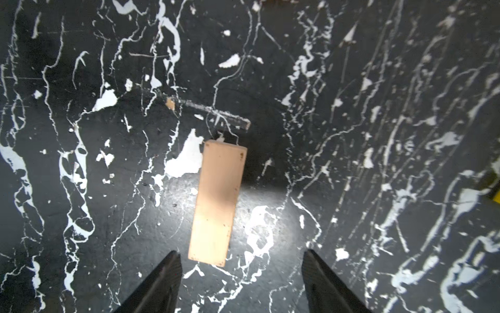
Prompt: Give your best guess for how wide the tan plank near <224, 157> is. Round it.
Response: Around 3 centimetres across.

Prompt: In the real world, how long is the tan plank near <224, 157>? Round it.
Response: 9 centimetres.

